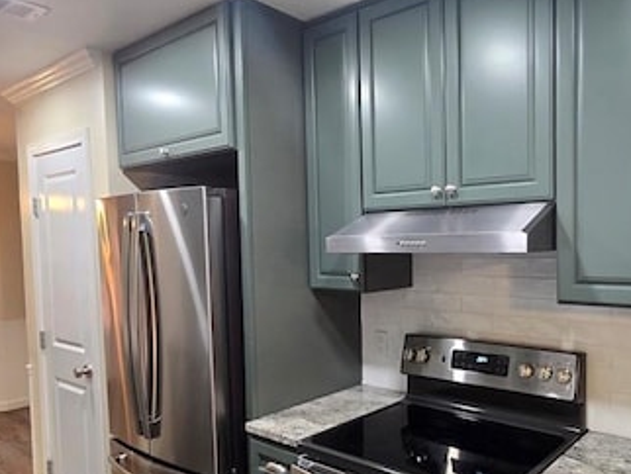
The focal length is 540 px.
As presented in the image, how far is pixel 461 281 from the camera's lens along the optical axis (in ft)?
6.97

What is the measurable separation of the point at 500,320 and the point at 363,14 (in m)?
1.27

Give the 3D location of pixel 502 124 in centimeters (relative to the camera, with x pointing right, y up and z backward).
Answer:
(60, 36, -163)

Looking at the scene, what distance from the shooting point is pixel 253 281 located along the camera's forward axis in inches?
84.5

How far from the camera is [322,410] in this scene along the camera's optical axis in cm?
219

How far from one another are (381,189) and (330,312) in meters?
0.68

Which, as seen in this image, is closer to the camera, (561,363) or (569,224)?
(569,224)

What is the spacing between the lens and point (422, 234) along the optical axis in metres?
1.69

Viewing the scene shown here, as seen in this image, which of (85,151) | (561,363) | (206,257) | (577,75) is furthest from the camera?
(85,151)

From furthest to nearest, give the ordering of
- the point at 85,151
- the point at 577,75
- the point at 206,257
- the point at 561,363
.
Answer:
the point at 85,151, the point at 206,257, the point at 561,363, the point at 577,75

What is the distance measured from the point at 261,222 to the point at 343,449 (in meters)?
0.91

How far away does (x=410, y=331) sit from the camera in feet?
7.56

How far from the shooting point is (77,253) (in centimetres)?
307

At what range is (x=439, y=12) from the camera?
1811mm

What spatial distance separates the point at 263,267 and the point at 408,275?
0.61 meters

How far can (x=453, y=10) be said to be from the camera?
1766 millimetres

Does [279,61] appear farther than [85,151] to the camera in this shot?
No

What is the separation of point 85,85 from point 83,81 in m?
0.03

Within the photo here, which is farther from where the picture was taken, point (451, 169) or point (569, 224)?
point (451, 169)

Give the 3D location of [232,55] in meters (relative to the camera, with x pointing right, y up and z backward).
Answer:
(-0.28, 0.67, -2.16)

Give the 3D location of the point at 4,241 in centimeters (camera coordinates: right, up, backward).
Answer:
(-293, -8, -609)

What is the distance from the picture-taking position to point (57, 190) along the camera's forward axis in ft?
10.6

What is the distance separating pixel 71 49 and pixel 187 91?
31.5 inches
